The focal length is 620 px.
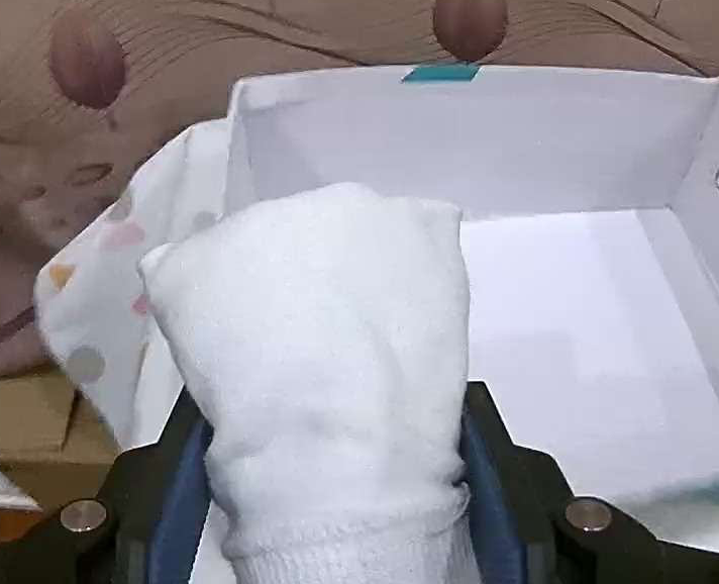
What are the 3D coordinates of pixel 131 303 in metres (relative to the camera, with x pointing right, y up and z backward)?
(-0.180, -0.011, -0.471)

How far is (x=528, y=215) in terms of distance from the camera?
0.40 metres

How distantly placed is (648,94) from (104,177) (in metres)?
0.43

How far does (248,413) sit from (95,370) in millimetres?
424

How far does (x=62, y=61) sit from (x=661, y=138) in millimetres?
422

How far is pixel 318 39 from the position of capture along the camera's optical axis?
43.8 cm

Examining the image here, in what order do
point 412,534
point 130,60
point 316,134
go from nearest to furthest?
point 412,534
point 316,134
point 130,60

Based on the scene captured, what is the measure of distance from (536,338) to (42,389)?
50.0 centimetres

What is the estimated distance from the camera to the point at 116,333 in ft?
1.56

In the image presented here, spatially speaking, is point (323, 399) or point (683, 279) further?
point (683, 279)

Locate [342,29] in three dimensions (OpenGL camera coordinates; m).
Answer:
(-0.011, 0.193, -0.432)

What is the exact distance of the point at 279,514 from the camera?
98mm

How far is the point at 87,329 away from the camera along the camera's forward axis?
1.545ft

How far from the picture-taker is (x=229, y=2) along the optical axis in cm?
40.5

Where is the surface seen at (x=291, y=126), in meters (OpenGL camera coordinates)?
(-0.037, 0.089, -0.327)

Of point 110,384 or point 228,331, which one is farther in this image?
point 110,384

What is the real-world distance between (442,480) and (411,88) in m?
0.26

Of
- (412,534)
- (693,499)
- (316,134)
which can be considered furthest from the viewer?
(316,134)

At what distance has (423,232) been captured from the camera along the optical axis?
0.13 metres

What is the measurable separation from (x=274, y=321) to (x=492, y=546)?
5.4cm

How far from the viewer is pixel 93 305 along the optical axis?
46.8 cm

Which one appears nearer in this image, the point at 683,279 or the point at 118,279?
the point at 683,279

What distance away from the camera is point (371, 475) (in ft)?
0.32
